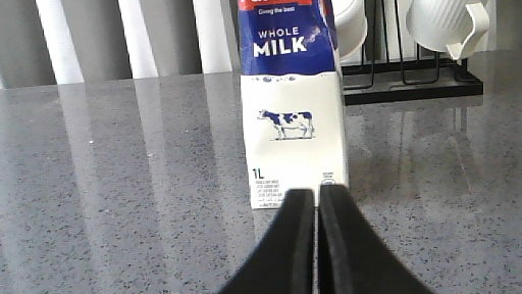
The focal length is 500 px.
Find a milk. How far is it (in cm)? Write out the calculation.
Pixel: (291, 76)
Edge pixels: (242, 71), (339, 65)
Span in pixels = sqrt((339 - 242)^2 + (71 - 65)^2) = 97 px
Physical span: about 6.5 cm
Distance = focal length * physical span / span in pixels = 500 * 6.5 / 97 = 33.5 cm
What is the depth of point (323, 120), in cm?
34.8
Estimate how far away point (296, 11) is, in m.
0.333
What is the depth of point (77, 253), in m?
0.348
